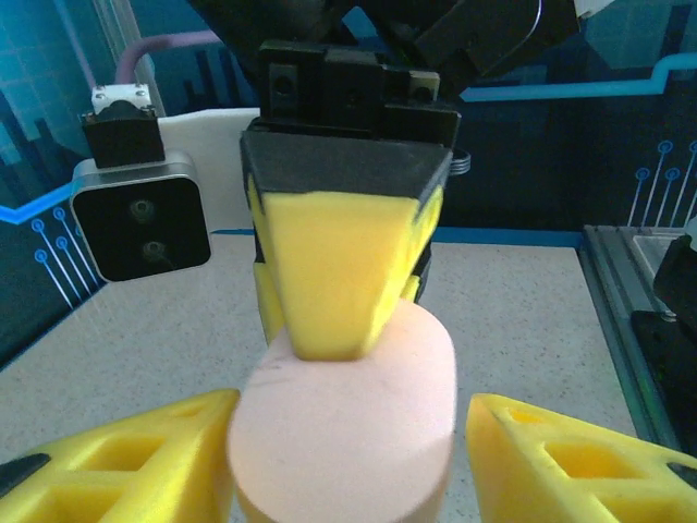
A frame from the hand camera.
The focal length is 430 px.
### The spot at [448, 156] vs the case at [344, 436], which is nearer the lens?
the case at [344, 436]

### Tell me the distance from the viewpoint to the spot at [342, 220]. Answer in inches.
3.5 in

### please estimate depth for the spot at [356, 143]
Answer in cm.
11.2 cm

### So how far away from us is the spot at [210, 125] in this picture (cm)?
15.4 cm

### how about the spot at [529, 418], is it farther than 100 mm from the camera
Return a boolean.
false

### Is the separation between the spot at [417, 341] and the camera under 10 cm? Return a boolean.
true

